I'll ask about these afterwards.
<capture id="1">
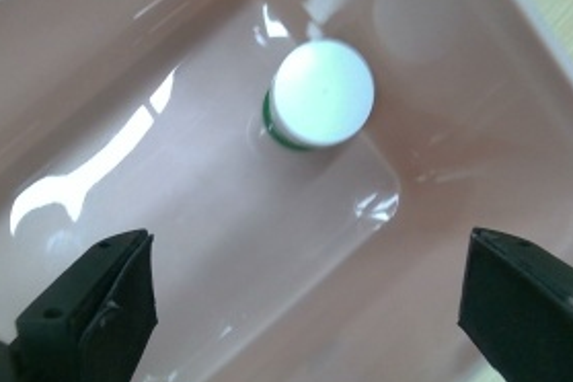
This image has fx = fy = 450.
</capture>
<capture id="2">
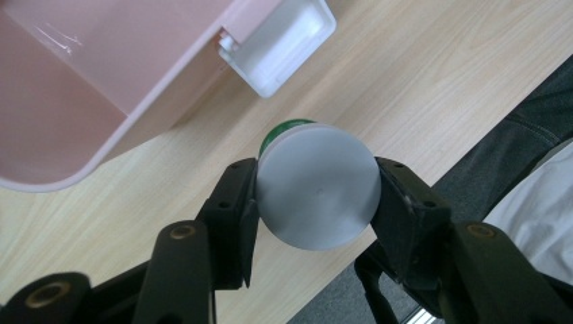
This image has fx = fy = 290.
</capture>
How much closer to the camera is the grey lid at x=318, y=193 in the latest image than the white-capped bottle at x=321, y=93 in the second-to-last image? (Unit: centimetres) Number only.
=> 9.2
